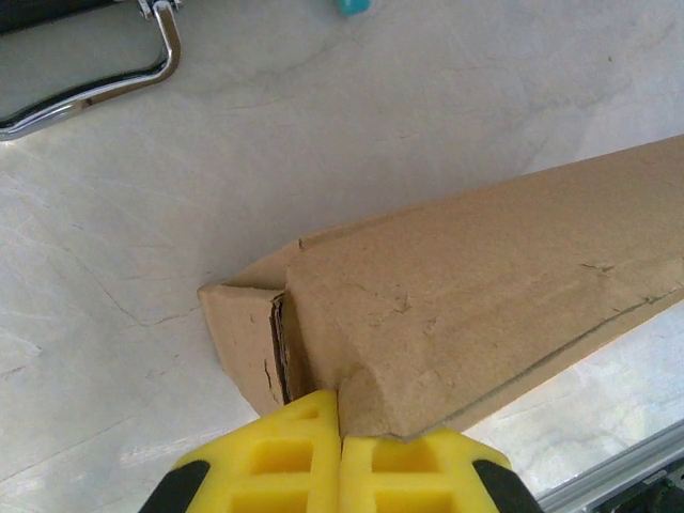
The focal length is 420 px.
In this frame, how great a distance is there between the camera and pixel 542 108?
0.35 m

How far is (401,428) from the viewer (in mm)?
72

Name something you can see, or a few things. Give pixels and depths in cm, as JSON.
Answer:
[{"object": "box", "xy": [481, 278], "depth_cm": 10.0}]

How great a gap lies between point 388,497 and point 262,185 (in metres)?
0.21

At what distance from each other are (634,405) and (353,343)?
527 millimetres

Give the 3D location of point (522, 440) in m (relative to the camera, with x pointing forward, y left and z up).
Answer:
(0.380, -0.170, -0.167)

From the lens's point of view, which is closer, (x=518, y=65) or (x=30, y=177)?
(x=30, y=177)

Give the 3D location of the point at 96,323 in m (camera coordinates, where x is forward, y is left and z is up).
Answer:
(0.215, 0.124, -0.034)

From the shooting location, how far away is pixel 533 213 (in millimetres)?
129

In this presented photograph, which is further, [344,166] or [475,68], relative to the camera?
[475,68]

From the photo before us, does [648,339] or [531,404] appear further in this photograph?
[648,339]

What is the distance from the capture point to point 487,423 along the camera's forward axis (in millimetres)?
358

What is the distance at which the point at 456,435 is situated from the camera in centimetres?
7.1

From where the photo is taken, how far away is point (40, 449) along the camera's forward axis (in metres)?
0.21

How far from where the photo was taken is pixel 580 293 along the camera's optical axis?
0.10m

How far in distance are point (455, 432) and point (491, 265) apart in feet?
0.15

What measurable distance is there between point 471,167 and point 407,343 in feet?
0.90

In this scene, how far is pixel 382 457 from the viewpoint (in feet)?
0.24
